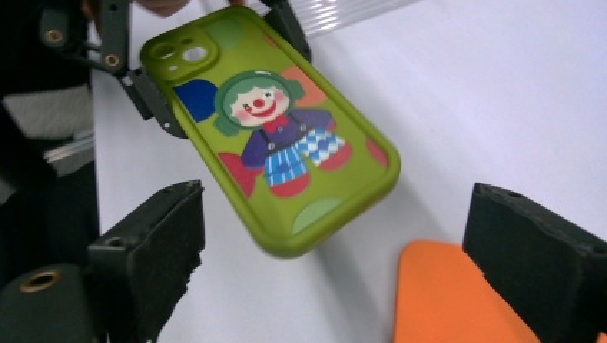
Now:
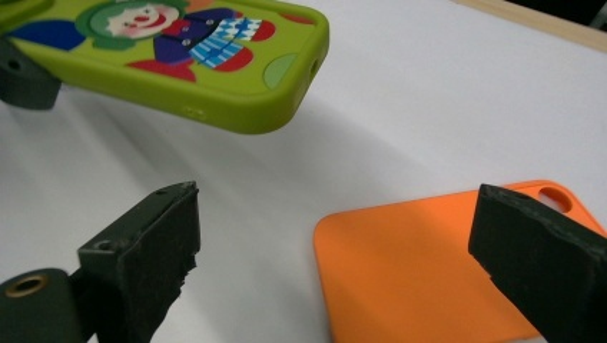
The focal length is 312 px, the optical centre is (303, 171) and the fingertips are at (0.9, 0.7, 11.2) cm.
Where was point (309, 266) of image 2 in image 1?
[390, 273]
